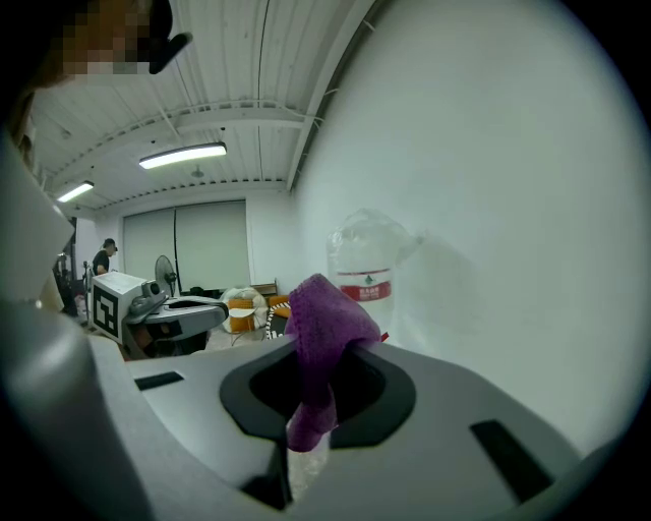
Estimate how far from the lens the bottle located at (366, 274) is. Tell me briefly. 508 millimeters.
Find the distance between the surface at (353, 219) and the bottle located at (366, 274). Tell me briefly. Straight line: 198 millimeters.
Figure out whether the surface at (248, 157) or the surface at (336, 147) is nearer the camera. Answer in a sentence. Pretty sure it's the surface at (336, 147).
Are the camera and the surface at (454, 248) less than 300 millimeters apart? no
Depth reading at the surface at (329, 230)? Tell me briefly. Close to 1559 millimeters.
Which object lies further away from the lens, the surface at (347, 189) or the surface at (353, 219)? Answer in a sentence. My answer is the surface at (347, 189).
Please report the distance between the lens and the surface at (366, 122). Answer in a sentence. The camera is 787 millimeters from the surface at (366, 122).
